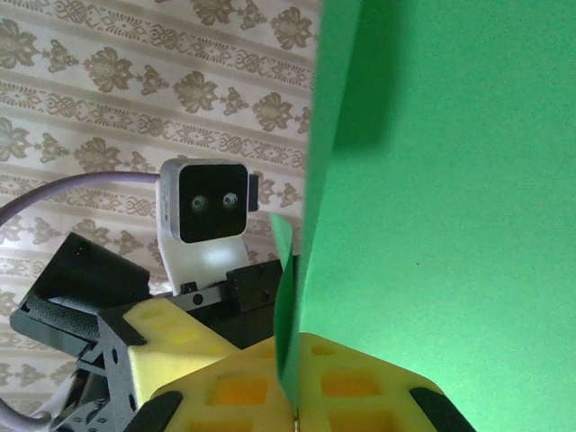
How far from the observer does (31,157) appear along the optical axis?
0.557 m

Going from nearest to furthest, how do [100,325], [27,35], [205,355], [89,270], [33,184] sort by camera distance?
[205,355] < [100,325] < [89,270] < [27,35] < [33,184]

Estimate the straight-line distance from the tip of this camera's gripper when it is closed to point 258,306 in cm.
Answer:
10.4

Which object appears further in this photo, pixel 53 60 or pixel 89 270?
pixel 53 60

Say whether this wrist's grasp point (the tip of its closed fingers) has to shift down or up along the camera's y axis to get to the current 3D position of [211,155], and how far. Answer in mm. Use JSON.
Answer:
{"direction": "up", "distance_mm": 142}

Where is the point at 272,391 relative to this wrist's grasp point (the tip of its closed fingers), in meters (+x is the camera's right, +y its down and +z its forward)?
(-0.005, -0.003, -0.028)

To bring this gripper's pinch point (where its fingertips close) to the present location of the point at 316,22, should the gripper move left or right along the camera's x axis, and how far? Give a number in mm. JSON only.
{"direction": "right", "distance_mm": 43}

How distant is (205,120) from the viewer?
60.2 cm

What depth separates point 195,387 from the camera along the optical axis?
0.064m

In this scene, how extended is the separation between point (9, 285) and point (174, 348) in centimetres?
64.2

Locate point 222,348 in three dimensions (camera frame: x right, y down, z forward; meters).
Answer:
(-0.022, 0.044, 0.115)

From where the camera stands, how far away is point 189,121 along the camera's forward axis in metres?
0.597

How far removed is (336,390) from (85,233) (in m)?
0.628

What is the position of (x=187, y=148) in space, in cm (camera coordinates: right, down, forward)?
(-17.8, -11.7, 60.7)

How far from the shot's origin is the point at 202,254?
0.201 metres

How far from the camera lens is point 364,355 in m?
0.075

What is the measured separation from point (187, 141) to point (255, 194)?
1.450ft

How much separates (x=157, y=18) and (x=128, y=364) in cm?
58.7

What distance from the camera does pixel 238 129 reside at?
0.618 m

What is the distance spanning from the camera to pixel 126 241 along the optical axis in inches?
23.84

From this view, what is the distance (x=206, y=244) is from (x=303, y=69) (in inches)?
19.70

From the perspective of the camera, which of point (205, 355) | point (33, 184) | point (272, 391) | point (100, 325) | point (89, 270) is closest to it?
point (272, 391)

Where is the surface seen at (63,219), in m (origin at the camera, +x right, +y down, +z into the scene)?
(-0.374, 0.006, 0.573)

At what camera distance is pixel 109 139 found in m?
0.576

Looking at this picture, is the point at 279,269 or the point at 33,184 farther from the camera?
the point at 33,184

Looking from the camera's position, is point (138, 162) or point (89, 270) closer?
point (89, 270)

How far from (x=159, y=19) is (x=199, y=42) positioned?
0.220 feet
